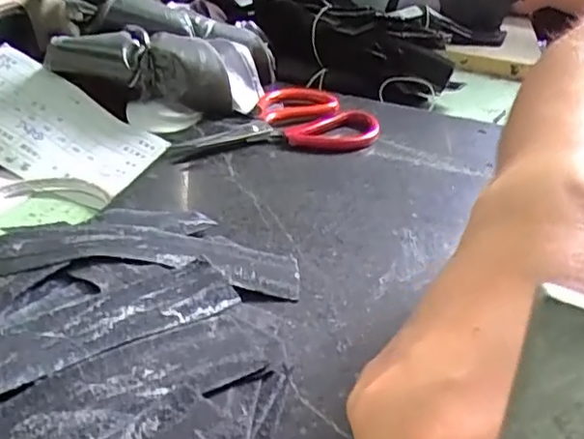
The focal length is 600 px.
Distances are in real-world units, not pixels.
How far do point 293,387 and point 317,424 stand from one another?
2.2 centimetres

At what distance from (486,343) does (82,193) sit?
0.345 m

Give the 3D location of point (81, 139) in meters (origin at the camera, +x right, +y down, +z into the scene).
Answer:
(-0.163, -0.062, 0.467)

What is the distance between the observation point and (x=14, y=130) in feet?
1.492

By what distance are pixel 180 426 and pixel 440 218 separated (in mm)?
249

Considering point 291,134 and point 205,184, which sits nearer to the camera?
point 205,184

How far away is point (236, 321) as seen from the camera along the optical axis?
282 mm

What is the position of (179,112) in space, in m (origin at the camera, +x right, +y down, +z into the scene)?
(-0.094, -0.089, 0.502)

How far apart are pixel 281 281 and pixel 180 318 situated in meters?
0.071

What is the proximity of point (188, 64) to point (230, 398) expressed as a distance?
1.076 ft

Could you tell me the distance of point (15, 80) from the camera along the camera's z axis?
480 millimetres

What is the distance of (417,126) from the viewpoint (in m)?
0.563

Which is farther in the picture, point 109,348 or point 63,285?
point 63,285

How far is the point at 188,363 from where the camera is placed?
25.2cm

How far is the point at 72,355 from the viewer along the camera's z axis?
24.1 centimetres

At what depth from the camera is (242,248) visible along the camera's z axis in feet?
1.122

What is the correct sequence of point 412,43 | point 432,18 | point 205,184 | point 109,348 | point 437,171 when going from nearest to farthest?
point 109,348 < point 205,184 < point 437,171 < point 412,43 < point 432,18

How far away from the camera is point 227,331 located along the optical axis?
0.890 feet

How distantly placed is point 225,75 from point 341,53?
0.178 meters

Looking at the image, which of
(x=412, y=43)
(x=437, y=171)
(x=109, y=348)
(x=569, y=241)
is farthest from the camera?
(x=412, y=43)

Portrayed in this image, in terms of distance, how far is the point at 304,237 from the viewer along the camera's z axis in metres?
0.373

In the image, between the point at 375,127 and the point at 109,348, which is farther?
the point at 375,127

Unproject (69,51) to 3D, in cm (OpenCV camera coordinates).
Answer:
(-17.6, -13.2, 47.6)
